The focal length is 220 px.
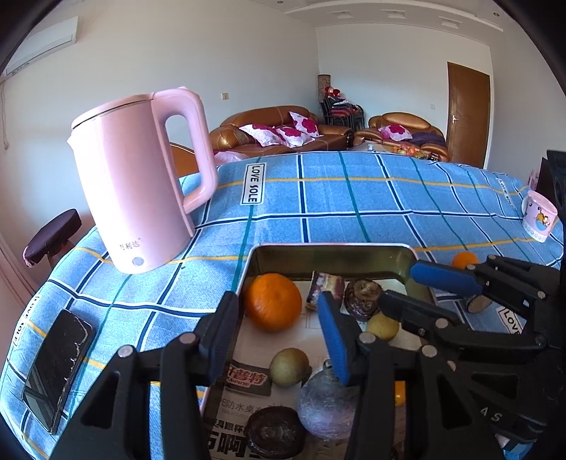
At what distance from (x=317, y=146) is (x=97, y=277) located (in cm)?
257.6

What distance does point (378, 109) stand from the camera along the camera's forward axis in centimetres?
316.6

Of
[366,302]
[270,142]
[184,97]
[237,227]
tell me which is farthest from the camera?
[270,142]

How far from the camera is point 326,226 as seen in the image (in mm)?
283

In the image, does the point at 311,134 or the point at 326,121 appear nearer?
the point at 311,134

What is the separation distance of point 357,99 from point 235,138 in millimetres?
2830

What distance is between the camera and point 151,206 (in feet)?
0.741

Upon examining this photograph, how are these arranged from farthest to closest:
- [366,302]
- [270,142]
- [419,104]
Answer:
[419,104] → [270,142] → [366,302]

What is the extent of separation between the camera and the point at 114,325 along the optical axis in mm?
173

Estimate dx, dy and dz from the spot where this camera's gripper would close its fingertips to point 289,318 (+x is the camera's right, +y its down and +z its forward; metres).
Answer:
(0.009, 0.022, 0.023)

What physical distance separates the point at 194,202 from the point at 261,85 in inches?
123.02

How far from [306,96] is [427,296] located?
13.743 ft

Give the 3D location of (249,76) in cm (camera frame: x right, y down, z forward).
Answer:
(-37.0, -226.3, 230.8)

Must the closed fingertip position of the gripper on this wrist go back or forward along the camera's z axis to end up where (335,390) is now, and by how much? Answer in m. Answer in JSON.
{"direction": "back", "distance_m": 0.040}

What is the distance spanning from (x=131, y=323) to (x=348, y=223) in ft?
0.958

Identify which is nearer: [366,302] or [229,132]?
[366,302]

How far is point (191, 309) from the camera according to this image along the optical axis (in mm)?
195

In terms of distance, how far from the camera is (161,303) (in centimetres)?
19.7

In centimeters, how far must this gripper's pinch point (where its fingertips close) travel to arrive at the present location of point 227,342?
4.6

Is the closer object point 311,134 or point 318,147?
point 318,147

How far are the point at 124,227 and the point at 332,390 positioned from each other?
0.263 m

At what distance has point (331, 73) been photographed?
324.5 centimetres

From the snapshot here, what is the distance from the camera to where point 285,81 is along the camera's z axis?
2799 mm

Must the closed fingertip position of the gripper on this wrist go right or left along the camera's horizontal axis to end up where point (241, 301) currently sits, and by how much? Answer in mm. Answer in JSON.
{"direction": "left", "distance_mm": 27}

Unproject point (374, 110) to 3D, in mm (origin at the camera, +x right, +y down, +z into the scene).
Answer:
(1829, -2471, 3229)

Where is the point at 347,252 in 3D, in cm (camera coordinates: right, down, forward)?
(6.3, 0.9, 18.7)

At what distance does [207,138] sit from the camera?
237 mm
